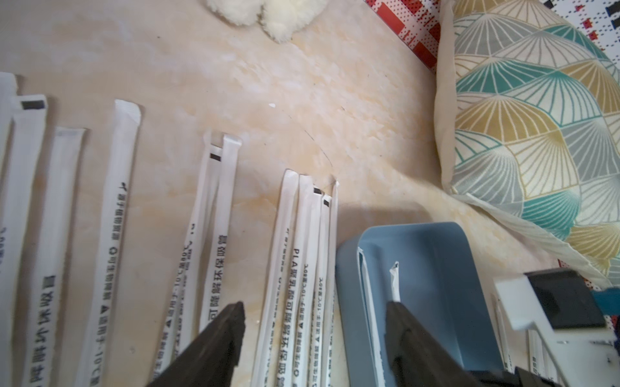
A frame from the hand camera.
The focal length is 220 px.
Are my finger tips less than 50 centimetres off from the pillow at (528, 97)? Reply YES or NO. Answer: YES
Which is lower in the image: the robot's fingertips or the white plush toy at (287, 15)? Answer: the robot's fingertips
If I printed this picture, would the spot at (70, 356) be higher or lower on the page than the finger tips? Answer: lower
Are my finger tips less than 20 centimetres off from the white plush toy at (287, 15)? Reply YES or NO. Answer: NO
